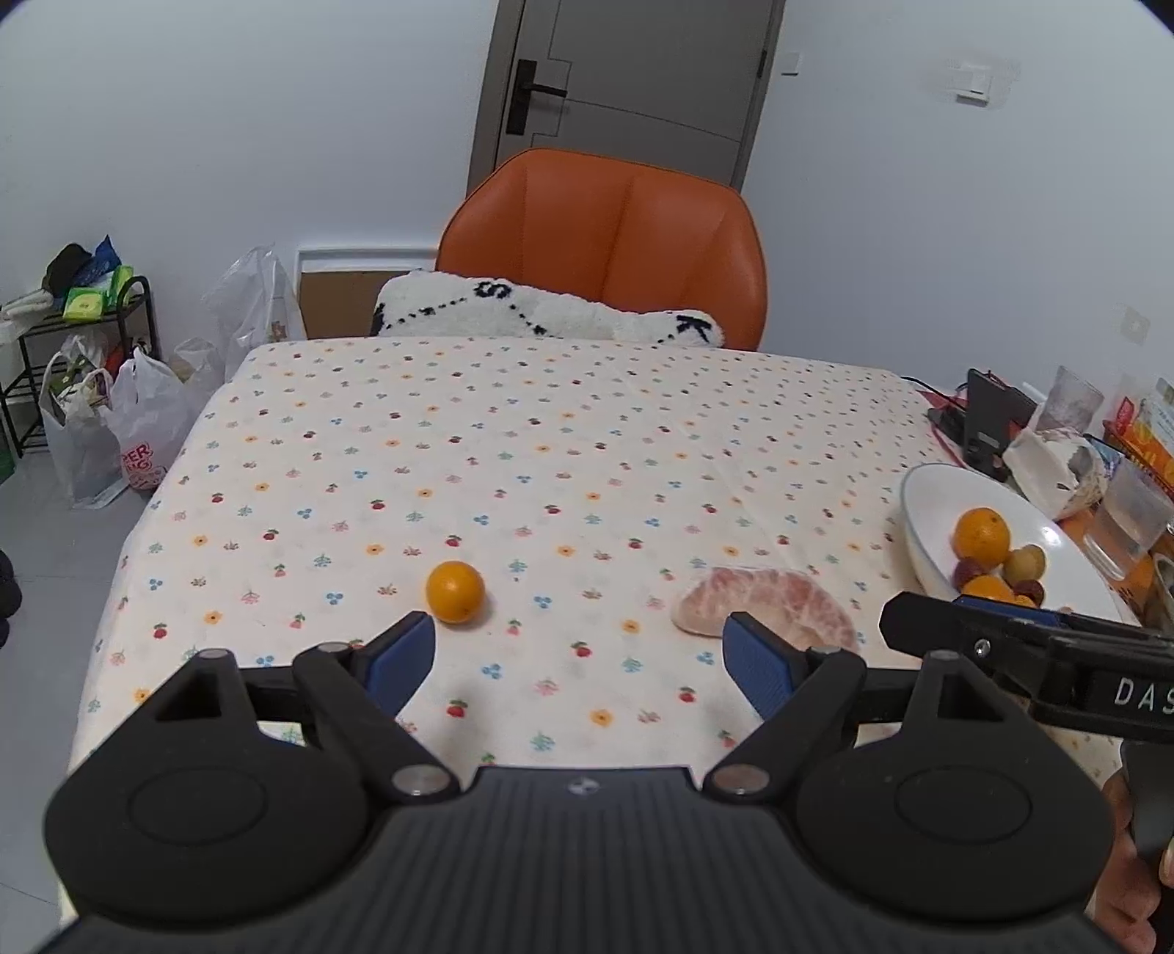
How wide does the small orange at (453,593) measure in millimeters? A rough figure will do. 25 mm
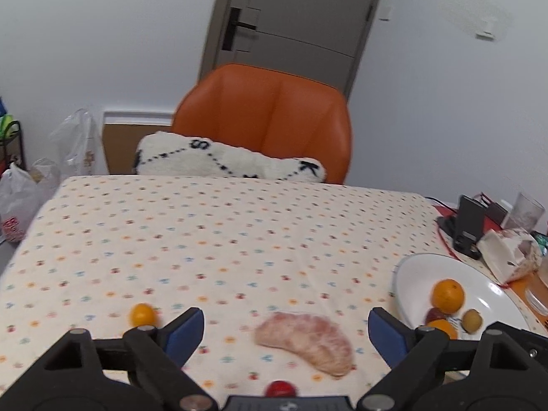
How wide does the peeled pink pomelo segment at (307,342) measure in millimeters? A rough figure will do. 41 mm
